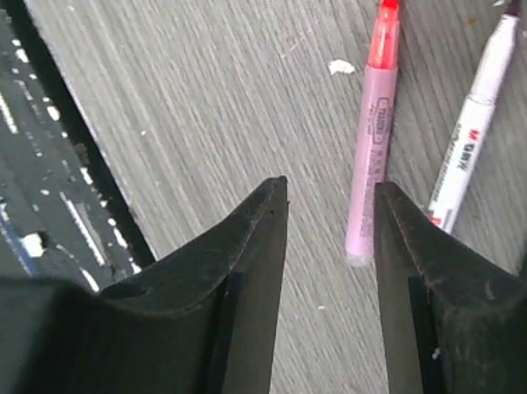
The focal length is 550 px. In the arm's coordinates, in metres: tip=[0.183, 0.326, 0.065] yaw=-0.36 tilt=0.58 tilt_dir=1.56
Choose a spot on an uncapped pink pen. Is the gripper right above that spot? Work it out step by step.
Uncapped pink pen: pixel (372, 127)
Going straight down, the gripper lands at: (359, 134)
Offset right in the image ≈ 0.005 m
Offset up in the image ≈ 0.004 m
Image right, in the arm's axes = (cos(yaw), sin(yaw)) = (cos(-0.36), sin(-0.36)) = (0.936, -0.352)
Image up, in the arm's axes = (-sin(yaw), cos(yaw)) = (0.352, 0.936)
Move = offset right × image right + offset up × image up = 0.005 × (0.936, -0.352) + 0.004 × (0.352, 0.936) = (0.006, 0.002) m
Goal = tip + move = (0.183, 0.326) + (0.006, 0.002) = (0.189, 0.328) m
Length of the move = √(0.006² + 0.002²) = 0.006 m
Lined up (within 0.02 m)? 0.006 < 0.02, so yes
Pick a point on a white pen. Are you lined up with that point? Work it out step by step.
White pen: pixel (473, 127)
Going straight down, the gripper lands at: (359, 134)
Offset right in the image ≈ 0.039 m
Offset up in the image ≈ 0.006 m
Image right, in the arm's axes = (cos(yaw), sin(yaw)) = (cos(-0.36), sin(-0.36)) = (0.936, -0.352)
Image up, in the arm's axes = (-sin(yaw), cos(yaw)) = (0.352, 0.936)
Move = offset right × image right + offset up × image up = 0.039 × (0.936, -0.352) + 0.006 × (0.352, 0.936) = (0.039, -0.008) m
Goal = tip + move = (0.183, 0.326) + (0.039, -0.008) = (0.222, 0.318) m
Length of the move = √(0.039² + (-0.008)²) = 0.040 m
Lined up (within 0.02 m)? 0.040 ≥ 0.02, so no
